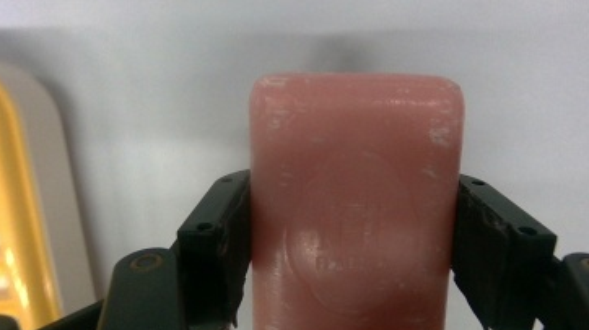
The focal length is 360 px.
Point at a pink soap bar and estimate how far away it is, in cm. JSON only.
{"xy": [357, 132], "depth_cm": 7.6}
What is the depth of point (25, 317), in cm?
11.0
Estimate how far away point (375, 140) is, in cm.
7.7
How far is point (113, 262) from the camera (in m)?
0.145
